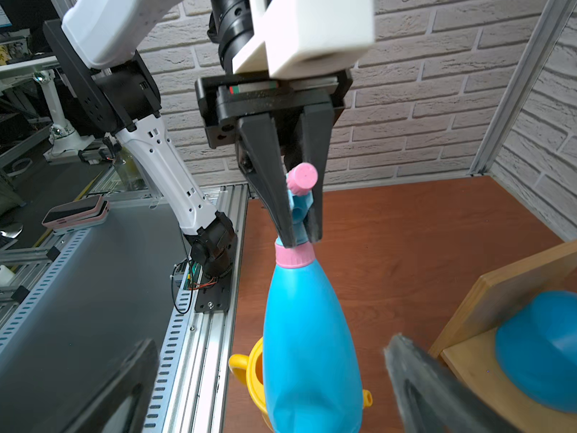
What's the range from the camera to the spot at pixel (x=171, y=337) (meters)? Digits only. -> 0.46
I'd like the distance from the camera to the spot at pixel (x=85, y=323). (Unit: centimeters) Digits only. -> 49
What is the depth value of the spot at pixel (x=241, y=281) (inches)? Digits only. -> 21
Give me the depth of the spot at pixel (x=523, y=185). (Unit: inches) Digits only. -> 26
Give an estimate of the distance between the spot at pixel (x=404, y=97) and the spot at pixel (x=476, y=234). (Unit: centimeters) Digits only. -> 36
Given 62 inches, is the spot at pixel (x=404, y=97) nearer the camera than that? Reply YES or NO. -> YES
